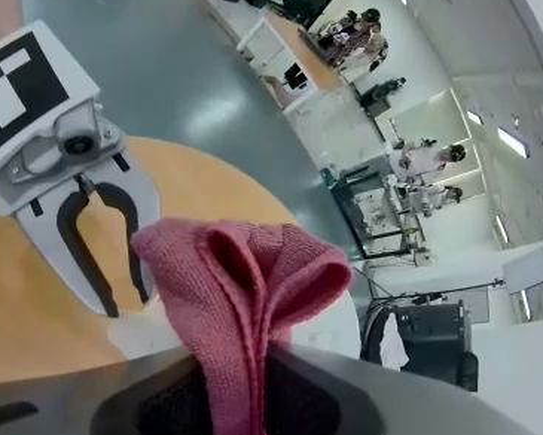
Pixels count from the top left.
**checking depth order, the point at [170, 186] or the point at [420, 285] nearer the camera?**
point at [170, 186]

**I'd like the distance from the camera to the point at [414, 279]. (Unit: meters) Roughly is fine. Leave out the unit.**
2.4

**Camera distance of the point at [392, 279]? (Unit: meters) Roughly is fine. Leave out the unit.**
2.6

